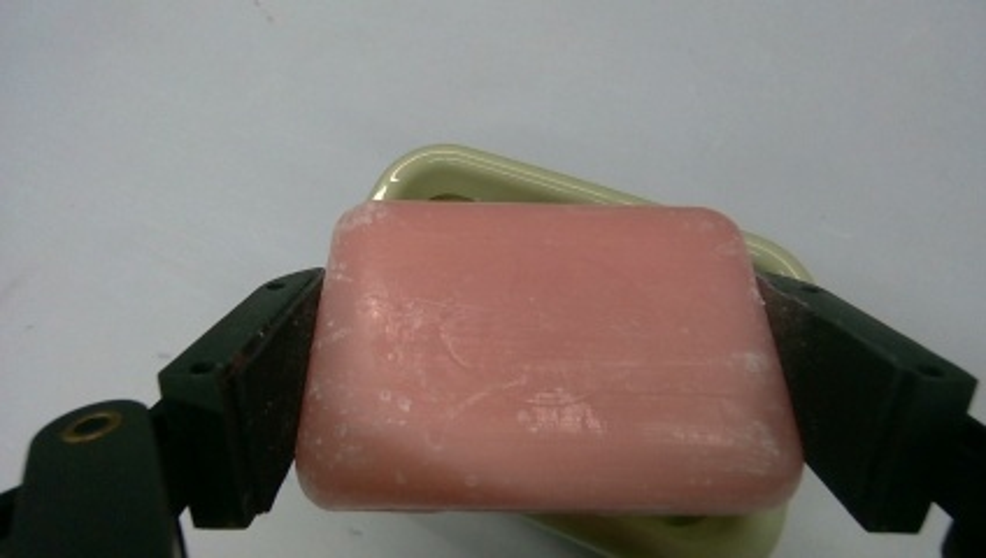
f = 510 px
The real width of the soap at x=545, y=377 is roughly 2in.
